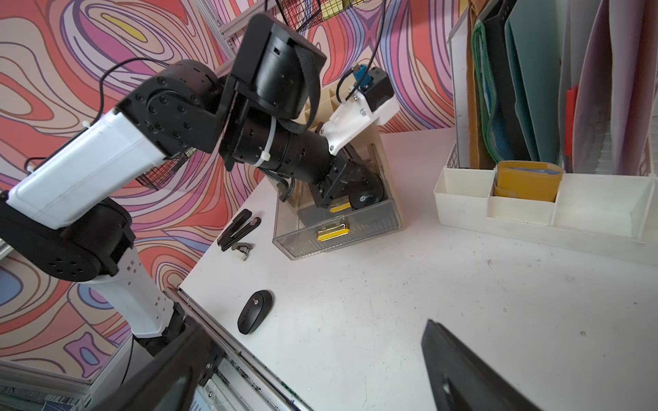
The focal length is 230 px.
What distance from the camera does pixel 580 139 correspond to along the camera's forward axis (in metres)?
0.326

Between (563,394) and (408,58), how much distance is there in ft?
2.247

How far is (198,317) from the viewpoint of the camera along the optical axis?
0.616 m

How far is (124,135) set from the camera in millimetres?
213

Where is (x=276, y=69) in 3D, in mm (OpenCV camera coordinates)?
(-37, -112, 204)

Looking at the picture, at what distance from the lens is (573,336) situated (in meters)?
0.306

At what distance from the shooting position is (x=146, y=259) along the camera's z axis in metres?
0.725

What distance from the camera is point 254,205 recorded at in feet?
2.811

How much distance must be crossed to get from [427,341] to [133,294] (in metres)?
0.485

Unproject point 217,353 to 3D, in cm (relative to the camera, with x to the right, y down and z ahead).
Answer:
(-22.4, 31.1, 51.4)

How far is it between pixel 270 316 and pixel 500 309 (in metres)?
0.432

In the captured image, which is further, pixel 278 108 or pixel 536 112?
pixel 536 112

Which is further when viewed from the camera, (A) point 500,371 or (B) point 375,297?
(B) point 375,297

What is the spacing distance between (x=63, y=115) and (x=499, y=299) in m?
0.998

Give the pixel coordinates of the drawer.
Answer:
(338, 241)

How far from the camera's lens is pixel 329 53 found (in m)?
0.732

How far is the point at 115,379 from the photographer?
0.609 meters

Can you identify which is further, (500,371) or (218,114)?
(500,371)
